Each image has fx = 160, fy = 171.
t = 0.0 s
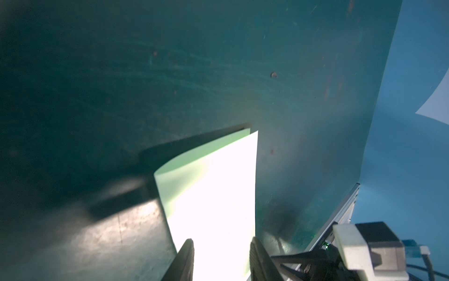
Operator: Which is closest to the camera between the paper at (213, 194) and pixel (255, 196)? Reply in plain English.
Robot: The nearer one is the paper at (213, 194).
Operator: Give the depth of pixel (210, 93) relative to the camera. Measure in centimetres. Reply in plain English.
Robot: About 11.9 centimeters from the camera.
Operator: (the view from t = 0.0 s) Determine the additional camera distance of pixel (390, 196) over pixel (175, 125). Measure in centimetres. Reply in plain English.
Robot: About 38.8 centimeters.
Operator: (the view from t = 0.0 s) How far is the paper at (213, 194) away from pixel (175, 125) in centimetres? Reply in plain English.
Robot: It's about 7.1 centimeters.
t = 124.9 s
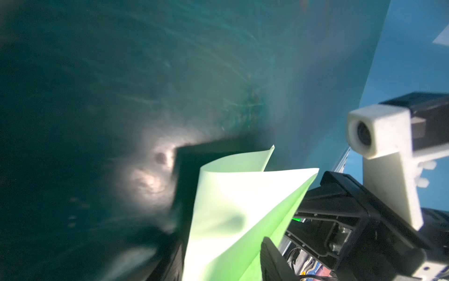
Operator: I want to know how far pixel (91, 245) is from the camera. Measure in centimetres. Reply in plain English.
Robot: I'd estimate 6.1 centimeters.
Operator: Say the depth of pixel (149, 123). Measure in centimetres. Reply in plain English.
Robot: 6.2 centimeters, roughly.
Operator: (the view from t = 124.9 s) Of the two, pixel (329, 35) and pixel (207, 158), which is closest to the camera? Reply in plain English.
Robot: Pixel (207, 158), I think.
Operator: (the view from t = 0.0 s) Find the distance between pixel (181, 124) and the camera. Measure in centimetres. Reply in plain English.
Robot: About 11.1 centimeters from the camera.
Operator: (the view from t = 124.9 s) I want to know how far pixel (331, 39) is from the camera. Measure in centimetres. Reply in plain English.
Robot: Close to 15.3 centimeters.
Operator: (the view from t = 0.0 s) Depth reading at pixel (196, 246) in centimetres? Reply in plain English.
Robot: Pixel (196, 246) sits about 14.9 centimeters away.
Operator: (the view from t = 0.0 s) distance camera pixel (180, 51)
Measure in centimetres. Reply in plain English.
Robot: 9.9 centimeters, roughly.
